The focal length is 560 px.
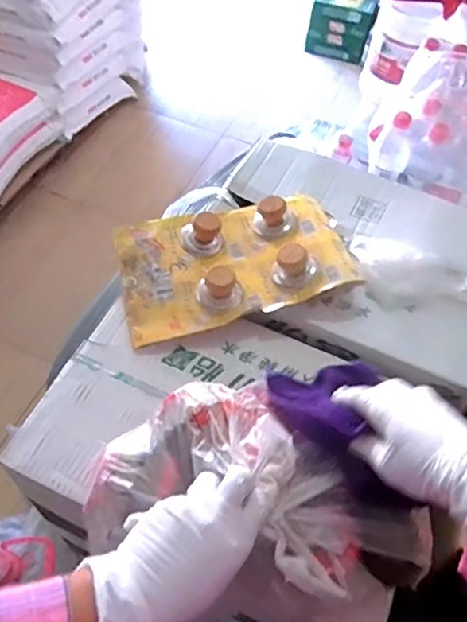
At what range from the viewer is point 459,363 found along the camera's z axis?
0.61 meters

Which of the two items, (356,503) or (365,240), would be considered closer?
(356,503)

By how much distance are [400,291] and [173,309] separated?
263mm

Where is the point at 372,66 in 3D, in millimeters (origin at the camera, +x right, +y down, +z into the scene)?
(312, -548, 1256)

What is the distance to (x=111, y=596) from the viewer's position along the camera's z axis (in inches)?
13.78

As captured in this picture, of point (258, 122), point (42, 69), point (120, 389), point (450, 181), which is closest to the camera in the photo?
point (120, 389)

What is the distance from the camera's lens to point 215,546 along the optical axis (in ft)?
1.24

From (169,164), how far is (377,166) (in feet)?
3.85

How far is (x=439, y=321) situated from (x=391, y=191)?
0.21 m

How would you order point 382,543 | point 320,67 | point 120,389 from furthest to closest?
point 320,67 > point 120,389 > point 382,543

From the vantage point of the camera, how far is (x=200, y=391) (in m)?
0.53

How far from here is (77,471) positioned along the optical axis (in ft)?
1.80

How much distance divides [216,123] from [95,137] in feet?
1.53

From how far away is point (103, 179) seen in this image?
6.613ft

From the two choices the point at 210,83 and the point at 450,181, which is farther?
the point at 210,83

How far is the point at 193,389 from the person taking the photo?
1.728ft

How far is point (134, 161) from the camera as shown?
206.3 cm

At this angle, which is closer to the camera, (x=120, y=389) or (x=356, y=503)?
(x=356, y=503)

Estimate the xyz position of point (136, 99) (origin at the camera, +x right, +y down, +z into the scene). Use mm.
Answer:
(-375, -819, 2169)

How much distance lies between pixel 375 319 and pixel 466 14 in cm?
84.9

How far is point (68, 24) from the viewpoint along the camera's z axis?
1.69m

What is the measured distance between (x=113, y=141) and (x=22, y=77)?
16.60 inches

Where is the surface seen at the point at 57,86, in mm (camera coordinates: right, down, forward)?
(-547, -699, 1747)
